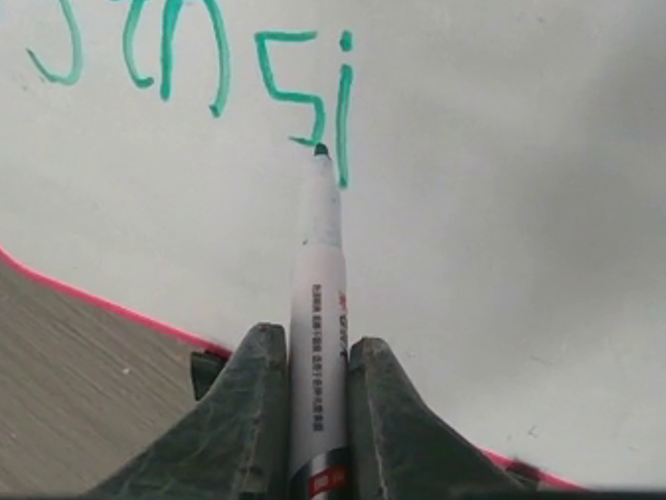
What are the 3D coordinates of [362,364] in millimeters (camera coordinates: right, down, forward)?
(4, 17, 126)

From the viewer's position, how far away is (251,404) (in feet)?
0.358

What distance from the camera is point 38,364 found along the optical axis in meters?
0.441

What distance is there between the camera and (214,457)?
9.2cm

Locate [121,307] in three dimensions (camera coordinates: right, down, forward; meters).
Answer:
(-0.097, 0.026, 0.395)

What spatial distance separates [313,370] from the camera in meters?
0.126

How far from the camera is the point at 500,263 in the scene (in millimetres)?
257

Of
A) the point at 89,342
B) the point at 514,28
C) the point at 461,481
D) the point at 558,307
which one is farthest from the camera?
the point at 89,342

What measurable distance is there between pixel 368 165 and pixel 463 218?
0.031 metres

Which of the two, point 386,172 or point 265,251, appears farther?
point 265,251

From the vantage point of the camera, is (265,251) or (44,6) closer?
(44,6)

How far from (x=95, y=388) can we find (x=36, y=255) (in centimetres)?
8.1

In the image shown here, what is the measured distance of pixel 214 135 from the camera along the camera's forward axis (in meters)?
0.265

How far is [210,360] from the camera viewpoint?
38.0 centimetres

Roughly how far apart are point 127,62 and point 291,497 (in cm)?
17.9

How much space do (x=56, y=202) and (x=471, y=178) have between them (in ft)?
0.601

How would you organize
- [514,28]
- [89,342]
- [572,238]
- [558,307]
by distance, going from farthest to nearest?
[89,342] > [558,307] > [572,238] > [514,28]

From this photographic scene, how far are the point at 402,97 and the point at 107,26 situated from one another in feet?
0.292

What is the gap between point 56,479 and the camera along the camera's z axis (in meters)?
0.443

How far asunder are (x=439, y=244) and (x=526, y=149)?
2.14 inches

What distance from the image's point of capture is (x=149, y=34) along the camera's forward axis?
24.0 centimetres

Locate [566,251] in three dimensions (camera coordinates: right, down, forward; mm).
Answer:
(66, 0, 241)

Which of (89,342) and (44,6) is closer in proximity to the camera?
(44,6)
